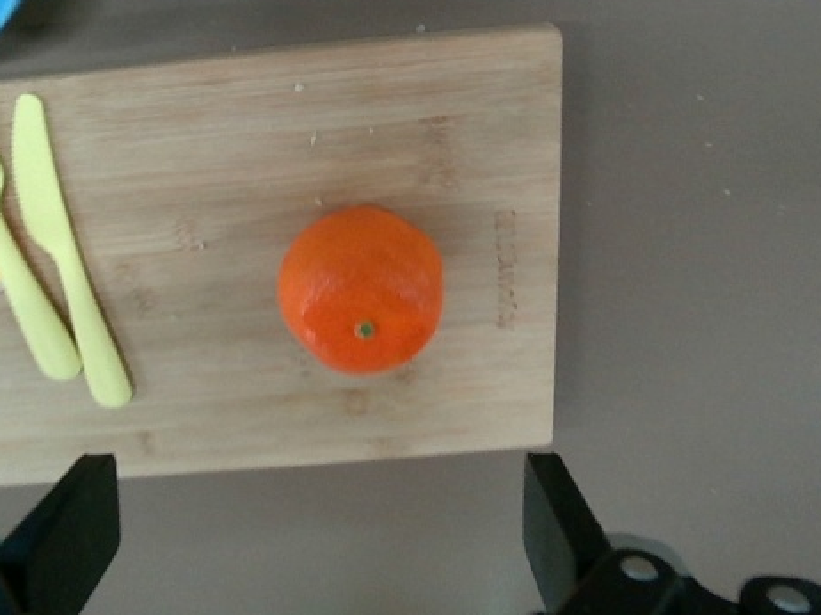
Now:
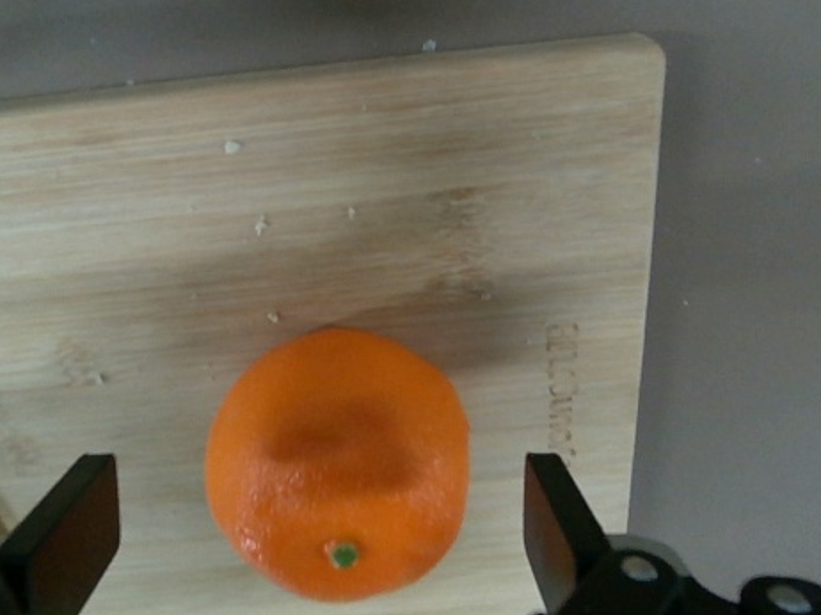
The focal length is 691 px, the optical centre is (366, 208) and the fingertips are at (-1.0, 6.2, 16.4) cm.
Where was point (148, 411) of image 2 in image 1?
[232, 270]
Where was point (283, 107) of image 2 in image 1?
[331, 63]
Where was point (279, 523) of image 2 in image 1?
[327, 311]
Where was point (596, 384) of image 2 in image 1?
[528, 255]
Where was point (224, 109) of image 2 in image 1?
[295, 64]
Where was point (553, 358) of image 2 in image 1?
[499, 235]
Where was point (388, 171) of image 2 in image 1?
[394, 104]
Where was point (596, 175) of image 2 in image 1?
[522, 109]
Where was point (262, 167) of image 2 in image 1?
[316, 101]
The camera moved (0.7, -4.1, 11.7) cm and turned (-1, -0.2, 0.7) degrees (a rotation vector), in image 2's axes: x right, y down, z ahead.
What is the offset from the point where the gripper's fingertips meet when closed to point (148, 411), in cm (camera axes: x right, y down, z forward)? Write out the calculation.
Same point in image 1: (232, 270)
Lens distortion: small
With the camera's turn undone = (232, 270) rotated by (1, 0.2, -0.7) degrees = (235, 259)
Parallax in y = 259 - 411 = -152 px
Pixels from centre = 259 - 208 = 51 px
Depth = (focal length × move down - pixels from centre × move ahead) / parallax = (691 × (-4.1) - 51 × 11.7) / (-152) = (-2833.1 - 596.7) / (-152) = -3429.8 / (-152) = 22.6 cm
Right of the camera = (x - centre x) × depth / focal length = (148 - 366) × 22.6 / 691 = -7.1 cm
Down from the camera = (y - centre y) × depth / focal length = (411 - 208) × 22.6 / 691 = 6.6 cm
From the fingertips = (right, down, depth) - fingertips = (-7.1, 6.6, 22.6) - (-1.0, 6.2, 16.4) = (-6.1, 0.4, 6.2) cm
Is that point where the fingertips would close? no
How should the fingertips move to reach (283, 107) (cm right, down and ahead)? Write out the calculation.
Same point in image 1: (331, 63)
Lens distortion: small
With the camera's turn undone = (331, 63) rotated by (1, 0.2, -0.7) degrees = (331, 51)
Parallax in y = 51 - 107 = -56 px
Pixels from centre = 51 - 208 = -157 px
Depth = (focal length × move down - pixels from centre × move ahead) / parallax = (691 × (-4.1) - (-157) × 11.7) / (-56) = (-2833.1 - (-1836.9)) / (-56) = -996.2 / (-56) = 17.8 cm
Right of the camera = (x - centre x) × depth / focal length = (283 - 366) × 17.8 / 691 = -2.1 cm
Down from the camera = (y - centre y) × depth / focal length = (107 - 208) × 17.8 / 691 = -2.6 cm
From the fingertips = (right, down, depth) - fingertips = (-2.1, -2.6, 17.8) - (-1.0, 6.2, 16.4) = (-1.1, -8.8, 1.4) cm
Is that point where the fingertips would close? no
